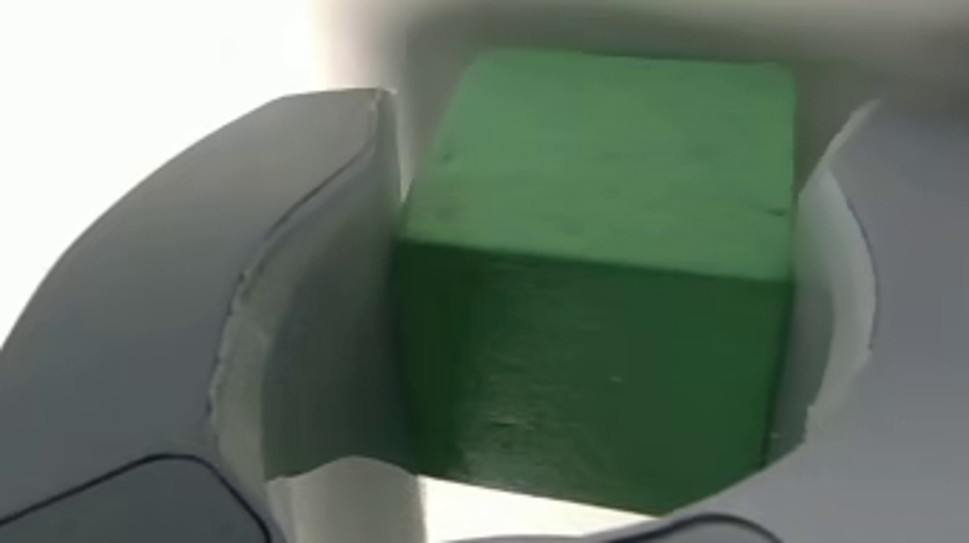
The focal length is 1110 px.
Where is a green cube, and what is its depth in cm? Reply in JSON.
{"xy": [606, 268], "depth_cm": 10.5}
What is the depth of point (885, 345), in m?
0.072
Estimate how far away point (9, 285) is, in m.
0.211
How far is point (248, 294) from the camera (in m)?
0.088
